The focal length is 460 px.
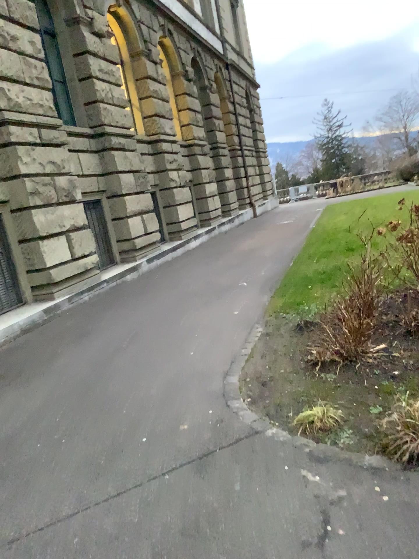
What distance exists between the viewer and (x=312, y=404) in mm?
3170

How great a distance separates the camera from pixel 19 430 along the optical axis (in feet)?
11.7

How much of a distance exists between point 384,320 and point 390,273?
1.91ft

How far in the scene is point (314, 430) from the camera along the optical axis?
2.84m

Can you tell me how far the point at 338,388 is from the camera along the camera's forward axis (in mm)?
3309

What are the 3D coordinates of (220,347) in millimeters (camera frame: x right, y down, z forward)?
(122, 754, 4750)

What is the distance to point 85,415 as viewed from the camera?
3.65 metres

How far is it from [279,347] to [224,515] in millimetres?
2299

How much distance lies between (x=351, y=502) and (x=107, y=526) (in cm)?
120

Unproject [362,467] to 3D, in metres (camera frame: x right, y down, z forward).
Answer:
(0.80, 1.00, 2.41)

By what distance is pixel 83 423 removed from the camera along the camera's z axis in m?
3.51

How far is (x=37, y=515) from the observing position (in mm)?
2479

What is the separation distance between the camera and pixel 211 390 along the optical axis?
372 cm

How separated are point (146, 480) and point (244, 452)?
59 cm

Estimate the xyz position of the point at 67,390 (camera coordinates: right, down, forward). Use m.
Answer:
(-1.27, 1.06, 4.20)

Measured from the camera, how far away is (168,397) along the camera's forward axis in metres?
3.72

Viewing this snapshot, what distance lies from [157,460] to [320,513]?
3.51ft
